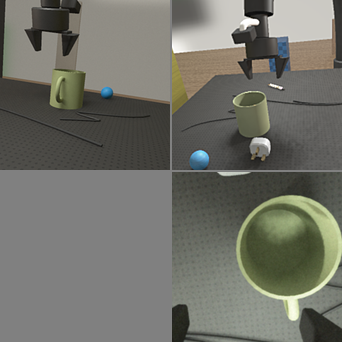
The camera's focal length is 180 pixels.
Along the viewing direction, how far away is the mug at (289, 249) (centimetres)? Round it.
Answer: 23
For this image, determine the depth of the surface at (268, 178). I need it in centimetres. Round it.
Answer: 22
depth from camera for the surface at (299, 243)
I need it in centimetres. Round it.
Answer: 23
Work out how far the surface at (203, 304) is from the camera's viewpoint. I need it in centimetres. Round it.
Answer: 25
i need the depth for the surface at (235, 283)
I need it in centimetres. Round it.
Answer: 25
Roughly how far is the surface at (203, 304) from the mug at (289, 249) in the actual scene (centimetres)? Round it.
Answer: 14
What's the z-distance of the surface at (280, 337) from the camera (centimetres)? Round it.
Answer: 26
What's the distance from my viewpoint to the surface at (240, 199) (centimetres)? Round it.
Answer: 23
